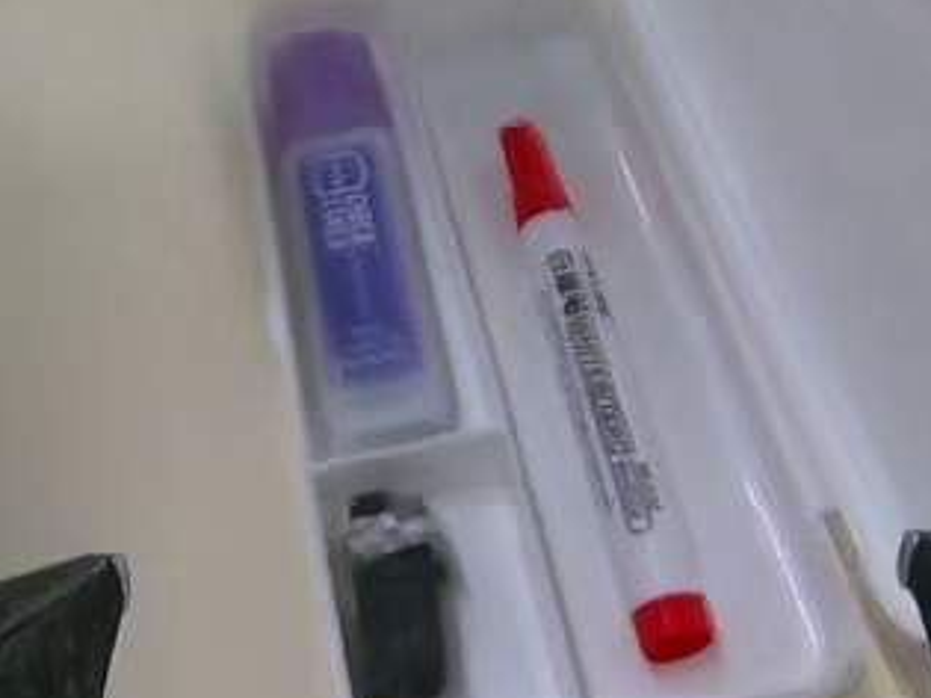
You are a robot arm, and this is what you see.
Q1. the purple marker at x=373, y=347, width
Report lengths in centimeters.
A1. 2.6

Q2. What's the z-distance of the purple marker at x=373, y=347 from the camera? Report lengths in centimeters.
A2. 23.2

